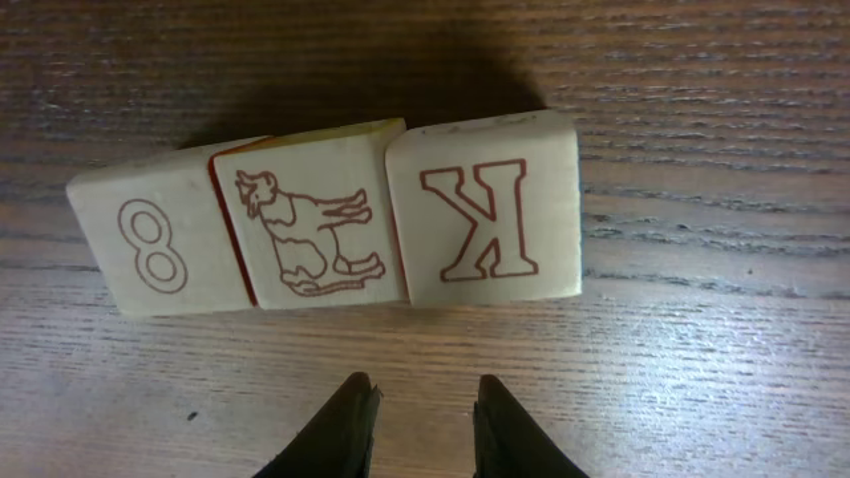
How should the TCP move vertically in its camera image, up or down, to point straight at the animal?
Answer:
up
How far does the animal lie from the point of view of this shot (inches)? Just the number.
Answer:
2.9
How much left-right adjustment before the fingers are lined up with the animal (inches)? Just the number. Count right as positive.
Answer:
-0.8
